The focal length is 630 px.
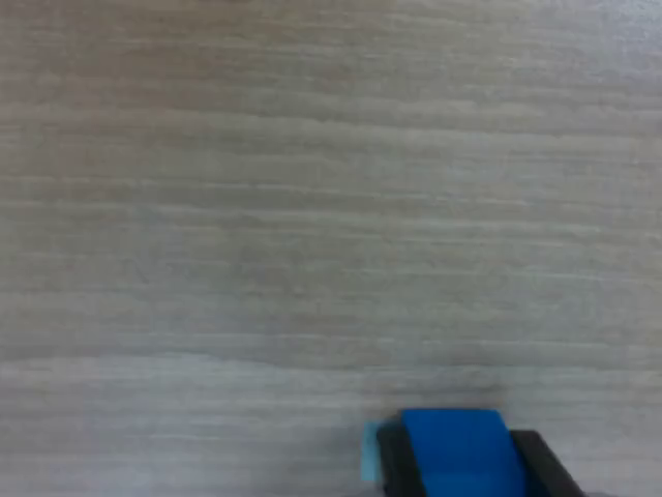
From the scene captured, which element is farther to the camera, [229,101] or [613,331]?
[613,331]

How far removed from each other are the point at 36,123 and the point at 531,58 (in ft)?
0.356

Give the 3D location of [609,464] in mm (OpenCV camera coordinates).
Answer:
(77, 59, 176)

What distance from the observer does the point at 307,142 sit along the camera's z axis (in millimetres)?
143

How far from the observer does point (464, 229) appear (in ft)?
0.499

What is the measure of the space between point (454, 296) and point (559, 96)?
5.2cm

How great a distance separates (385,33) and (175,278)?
74 millimetres

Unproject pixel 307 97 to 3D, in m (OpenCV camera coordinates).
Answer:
(-0.005, -0.034, 0.140)

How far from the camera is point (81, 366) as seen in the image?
0.157 m

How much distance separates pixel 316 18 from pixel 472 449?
4.06 inches

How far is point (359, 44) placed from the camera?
13.7 centimetres

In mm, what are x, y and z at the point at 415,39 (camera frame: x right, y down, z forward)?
(18, -45, 137)

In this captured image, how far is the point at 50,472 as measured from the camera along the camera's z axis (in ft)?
0.544

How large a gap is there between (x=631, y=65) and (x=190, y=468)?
146 millimetres

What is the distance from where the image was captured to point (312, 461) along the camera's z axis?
0.170 m

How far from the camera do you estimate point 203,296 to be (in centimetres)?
15.3

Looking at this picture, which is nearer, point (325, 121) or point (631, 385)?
point (325, 121)

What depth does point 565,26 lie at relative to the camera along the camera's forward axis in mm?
139

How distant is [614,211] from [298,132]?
78 millimetres

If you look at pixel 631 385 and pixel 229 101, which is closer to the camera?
pixel 229 101

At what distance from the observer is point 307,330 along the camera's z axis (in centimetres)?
15.8
